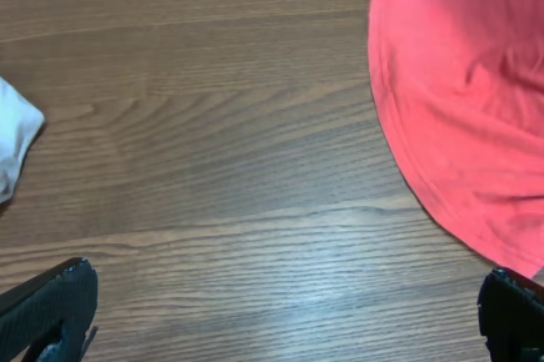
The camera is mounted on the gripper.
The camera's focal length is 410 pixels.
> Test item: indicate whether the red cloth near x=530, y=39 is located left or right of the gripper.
right
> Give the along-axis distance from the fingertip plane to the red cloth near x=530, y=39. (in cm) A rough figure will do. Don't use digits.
thirty-five centimetres
